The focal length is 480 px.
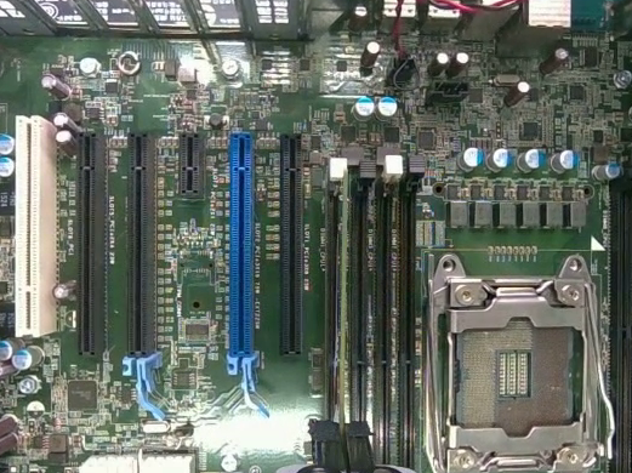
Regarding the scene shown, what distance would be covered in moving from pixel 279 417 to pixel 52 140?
14.8 cm

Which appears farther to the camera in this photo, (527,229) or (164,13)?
(527,229)

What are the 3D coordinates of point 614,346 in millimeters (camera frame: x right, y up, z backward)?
(131, -48, -206)

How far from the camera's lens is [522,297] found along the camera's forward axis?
0.655 ft

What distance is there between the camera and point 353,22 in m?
0.204

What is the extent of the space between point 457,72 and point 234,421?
0.175 meters

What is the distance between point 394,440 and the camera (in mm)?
199

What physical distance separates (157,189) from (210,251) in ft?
0.112

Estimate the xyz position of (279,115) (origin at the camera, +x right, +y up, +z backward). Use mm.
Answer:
(-15, 51, -205)

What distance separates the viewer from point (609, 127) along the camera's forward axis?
0.212m

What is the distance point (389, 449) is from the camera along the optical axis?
199 millimetres

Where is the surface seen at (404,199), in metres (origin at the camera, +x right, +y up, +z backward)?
(0.037, 0.015, -0.203)

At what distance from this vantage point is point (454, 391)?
0.200 metres

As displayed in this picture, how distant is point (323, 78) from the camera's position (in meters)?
0.207

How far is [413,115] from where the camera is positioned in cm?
20.8

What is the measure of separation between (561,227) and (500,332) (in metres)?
0.054

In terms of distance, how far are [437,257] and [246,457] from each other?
4.64 inches

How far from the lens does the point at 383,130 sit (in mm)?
207

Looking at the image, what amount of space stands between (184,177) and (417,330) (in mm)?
116
